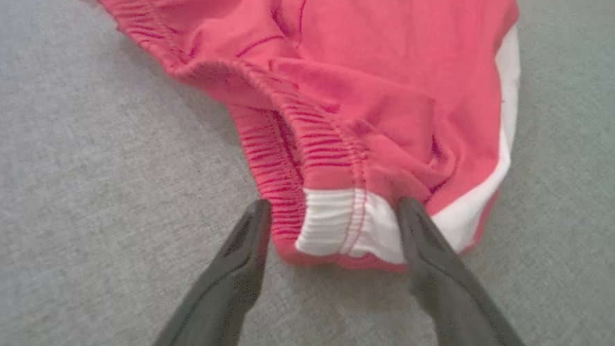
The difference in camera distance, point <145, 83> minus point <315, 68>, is thirty-eight millimetres.
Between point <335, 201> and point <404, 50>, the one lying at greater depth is point <404, 50>.
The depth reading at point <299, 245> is ninety-nine millimetres.
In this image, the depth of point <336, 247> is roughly ninety-eight millimetres.
